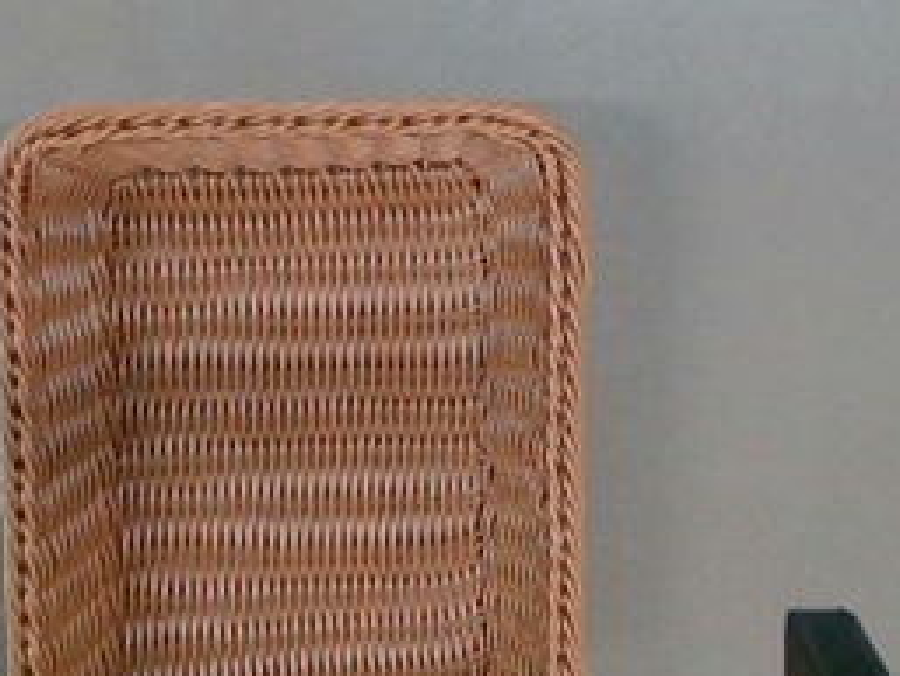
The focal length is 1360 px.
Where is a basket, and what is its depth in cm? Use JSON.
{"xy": [285, 323], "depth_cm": 62.2}
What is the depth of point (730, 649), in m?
0.650
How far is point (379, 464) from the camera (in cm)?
63.1
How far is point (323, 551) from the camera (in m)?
0.634
